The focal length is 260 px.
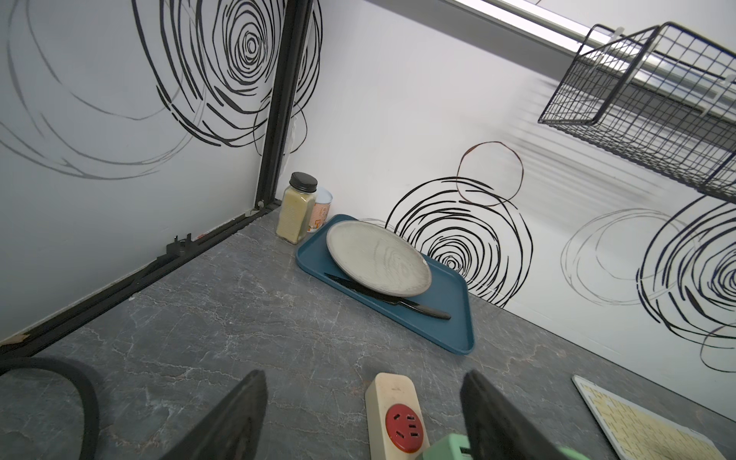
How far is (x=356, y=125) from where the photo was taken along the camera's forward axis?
1.704 ft

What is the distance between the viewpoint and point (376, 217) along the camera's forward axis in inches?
22.53

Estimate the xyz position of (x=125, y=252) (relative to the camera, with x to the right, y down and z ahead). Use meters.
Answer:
(-0.299, 0.022, 0.319)

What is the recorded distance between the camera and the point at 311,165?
568 millimetres

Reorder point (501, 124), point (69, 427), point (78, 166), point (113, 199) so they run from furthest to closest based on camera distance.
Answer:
1. point (501, 124)
2. point (113, 199)
3. point (78, 166)
4. point (69, 427)

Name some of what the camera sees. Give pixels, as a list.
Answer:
- charger (449, 447)

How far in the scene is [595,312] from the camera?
1.744 feet

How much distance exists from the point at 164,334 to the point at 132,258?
0.146 m

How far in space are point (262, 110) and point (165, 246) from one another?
0.270 m

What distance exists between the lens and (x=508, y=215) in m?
0.512

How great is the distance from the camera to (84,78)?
0.735ft

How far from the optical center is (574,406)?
37.6cm

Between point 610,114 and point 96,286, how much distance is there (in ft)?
2.481

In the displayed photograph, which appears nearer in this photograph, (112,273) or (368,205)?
(112,273)

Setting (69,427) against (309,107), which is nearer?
(69,427)

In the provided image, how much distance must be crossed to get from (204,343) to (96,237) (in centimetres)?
16.9

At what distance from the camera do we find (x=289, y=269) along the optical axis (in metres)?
0.386

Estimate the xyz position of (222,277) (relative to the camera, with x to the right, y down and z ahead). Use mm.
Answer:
(-183, 54, 328)
